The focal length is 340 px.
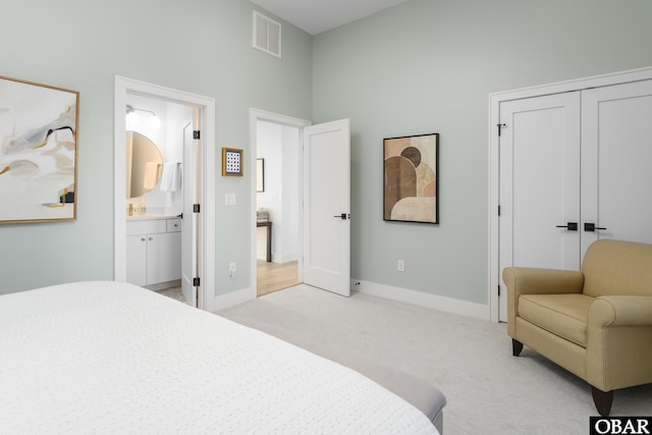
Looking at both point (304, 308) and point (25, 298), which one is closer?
point (25, 298)

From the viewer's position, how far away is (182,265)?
3.92m

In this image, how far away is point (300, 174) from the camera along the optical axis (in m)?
4.50

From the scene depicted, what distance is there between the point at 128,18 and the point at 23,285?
2.11 metres

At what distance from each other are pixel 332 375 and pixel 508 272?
205cm

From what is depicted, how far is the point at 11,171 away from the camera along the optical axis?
2174mm

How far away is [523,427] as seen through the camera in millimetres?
1725

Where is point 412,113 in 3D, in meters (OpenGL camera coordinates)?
(0.92, 1.11, -3.69)

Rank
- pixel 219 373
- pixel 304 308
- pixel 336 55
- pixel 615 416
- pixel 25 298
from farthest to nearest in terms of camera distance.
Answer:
pixel 336 55 > pixel 304 308 > pixel 615 416 > pixel 25 298 > pixel 219 373

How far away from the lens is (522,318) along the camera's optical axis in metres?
2.38

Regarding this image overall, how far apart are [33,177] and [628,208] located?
424 cm

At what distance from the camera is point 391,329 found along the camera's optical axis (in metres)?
3.01

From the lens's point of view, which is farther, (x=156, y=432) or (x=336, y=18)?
(x=336, y=18)

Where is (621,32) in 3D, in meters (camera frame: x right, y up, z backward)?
(2.25, 1.41, -2.62)

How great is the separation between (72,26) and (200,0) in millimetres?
1211

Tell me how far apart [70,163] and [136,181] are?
2.30 meters

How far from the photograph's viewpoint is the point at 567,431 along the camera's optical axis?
1.69m

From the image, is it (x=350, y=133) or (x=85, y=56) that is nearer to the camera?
(x=85, y=56)

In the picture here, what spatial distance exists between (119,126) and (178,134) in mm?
1877

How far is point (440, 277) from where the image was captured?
355cm

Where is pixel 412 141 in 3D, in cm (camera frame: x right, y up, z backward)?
(92, 81, -367)

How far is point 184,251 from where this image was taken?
378 centimetres

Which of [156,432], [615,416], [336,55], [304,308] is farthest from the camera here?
[336,55]
